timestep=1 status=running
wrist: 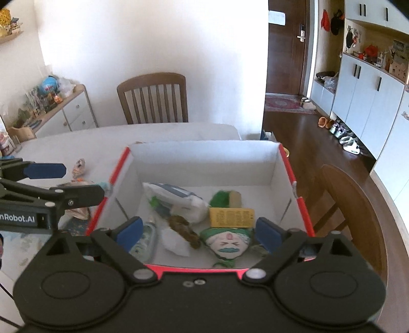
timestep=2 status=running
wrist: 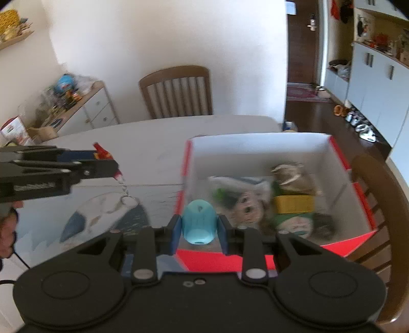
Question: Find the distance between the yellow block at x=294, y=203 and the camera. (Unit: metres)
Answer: 0.287

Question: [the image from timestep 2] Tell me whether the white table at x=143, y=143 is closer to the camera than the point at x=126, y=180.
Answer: no

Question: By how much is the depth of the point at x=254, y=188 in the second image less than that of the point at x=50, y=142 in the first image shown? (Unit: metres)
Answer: 0.311

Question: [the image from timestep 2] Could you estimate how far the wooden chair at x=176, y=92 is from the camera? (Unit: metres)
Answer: 1.143

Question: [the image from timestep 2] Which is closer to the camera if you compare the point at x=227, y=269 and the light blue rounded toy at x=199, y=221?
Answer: light blue rounded toy at x=199, y=221

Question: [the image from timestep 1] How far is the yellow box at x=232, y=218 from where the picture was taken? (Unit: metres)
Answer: 0.283

